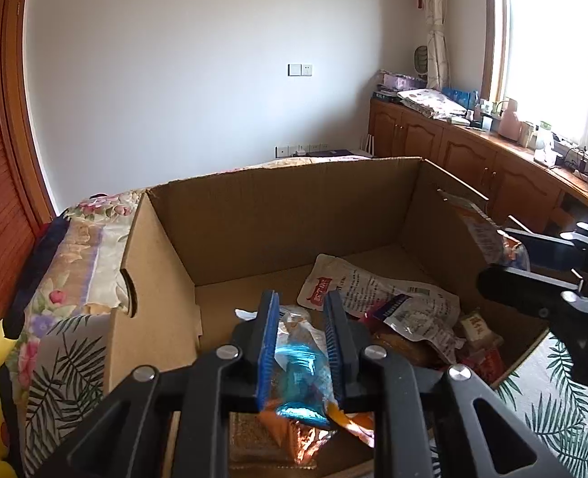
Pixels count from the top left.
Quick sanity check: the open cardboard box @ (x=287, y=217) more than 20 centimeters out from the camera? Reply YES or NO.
YES.
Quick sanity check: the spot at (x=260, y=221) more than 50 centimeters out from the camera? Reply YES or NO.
NO.
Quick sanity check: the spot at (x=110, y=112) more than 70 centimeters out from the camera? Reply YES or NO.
YES.
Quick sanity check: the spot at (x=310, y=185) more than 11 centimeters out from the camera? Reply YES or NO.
YES.
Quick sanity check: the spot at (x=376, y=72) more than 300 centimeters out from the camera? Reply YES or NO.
NO.
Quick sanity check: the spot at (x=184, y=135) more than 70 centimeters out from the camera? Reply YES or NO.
YES.
